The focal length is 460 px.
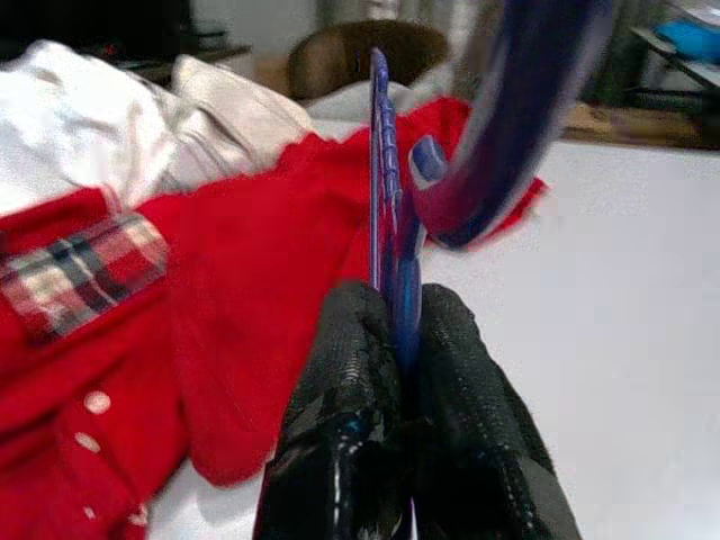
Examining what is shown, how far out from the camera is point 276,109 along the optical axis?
47.2 centimetres

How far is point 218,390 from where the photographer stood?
0.701 feet

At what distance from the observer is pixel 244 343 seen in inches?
9.10

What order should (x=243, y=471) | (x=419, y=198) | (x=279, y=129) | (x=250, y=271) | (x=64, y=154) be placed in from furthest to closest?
(x=279, y=129) > (x=64, y=154) > (x=250, y=271) > (x=243, y=471) > (x=419, y=198)

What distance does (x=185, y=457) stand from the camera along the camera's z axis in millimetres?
221

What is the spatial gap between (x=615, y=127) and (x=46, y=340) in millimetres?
1348

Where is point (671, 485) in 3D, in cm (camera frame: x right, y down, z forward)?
(15.4, 10.8, 22.1)

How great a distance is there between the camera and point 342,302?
0.253 feet

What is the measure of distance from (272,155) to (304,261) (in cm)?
18.3

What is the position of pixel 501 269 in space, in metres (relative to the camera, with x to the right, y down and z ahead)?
(0.118, 0.004, 0.369)

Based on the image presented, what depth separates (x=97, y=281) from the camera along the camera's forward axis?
0.884 feet

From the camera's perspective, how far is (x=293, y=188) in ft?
1.055

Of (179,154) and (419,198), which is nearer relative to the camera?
(419,198)

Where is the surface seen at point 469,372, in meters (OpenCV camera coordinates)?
(0.016, 0.015, 0.065)

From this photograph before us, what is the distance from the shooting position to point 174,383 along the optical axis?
0.230 m

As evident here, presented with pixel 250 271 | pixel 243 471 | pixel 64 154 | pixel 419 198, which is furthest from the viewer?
pixel 64 154

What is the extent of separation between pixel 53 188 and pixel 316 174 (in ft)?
0.615

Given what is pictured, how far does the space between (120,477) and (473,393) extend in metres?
0.190

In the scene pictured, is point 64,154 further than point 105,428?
Yes

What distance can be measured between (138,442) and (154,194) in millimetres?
209

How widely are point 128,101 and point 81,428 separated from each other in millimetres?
253

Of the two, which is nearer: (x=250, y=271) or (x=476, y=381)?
(x=476, y=381)

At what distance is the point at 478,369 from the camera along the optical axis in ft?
0.216
